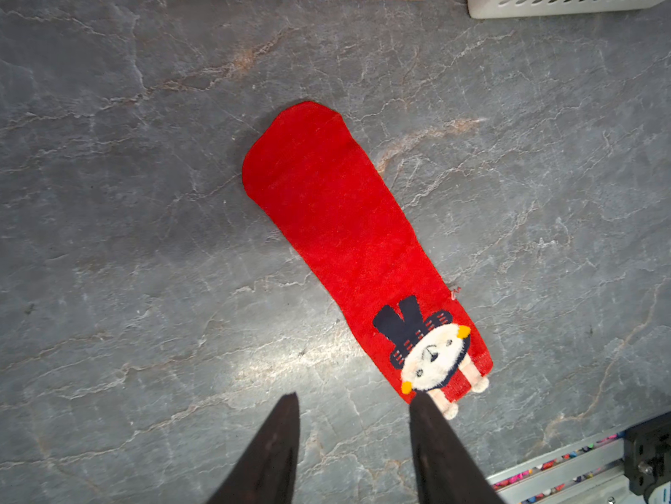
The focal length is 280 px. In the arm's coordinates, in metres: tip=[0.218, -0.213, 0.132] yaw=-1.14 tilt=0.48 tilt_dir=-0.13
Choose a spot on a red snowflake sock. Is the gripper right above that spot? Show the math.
Red snowflake sock: pixel (313, 182)
Spot straight below the gripper: (306, 312)
Offset right in the image ≈ 0.004 m
Offset up in the image ≈ 0.088 m
Image right, in the arm's axes = (cos(yaw), sin(yaw)) = (cos(-1.14), sin(-1.14)) = (0.418, -0.909)
Image up, in the arm's axes = (-sin(yaw), cos(yaw)) = (0.909, 0.418)
Move = offset right × image right + offset up × image up = 0.004 × (0.418, -0.909) + 0.088 × (0.909, 0.418) = (0.082, 0.033) m
Goal = tip + move = (0.218, -0.213) + (0.082, 0.033) = (0.300, -0.180) m
Length of the move = √(0.082² + 0.033²) = 0.088 m
Lined up (within 0.02 m)? 0.088 ≥ 0.02, so no
